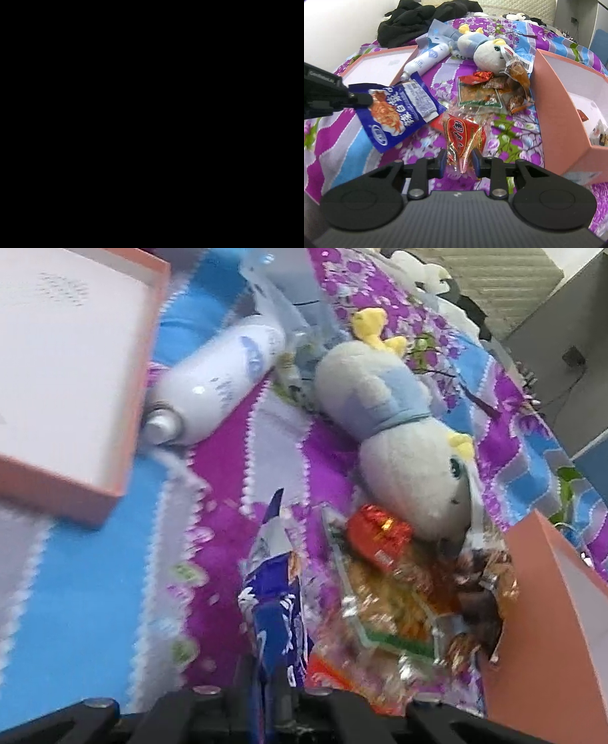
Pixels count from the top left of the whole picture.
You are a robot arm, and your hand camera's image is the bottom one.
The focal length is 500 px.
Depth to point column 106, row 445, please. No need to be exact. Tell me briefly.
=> Looks like 0.31 meters.
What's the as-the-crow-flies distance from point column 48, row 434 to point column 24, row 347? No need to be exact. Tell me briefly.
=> It's about 0.09 meters.
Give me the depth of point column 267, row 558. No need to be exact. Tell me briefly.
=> Its depth is about 0.17 meters.
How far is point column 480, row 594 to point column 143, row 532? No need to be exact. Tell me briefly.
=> Somewhere around 0.28 meters.
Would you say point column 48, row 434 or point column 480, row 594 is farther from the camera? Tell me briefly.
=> Probably point column 480, row 594.
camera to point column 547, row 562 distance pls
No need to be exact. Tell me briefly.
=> Its depth is about 0.46 meters.
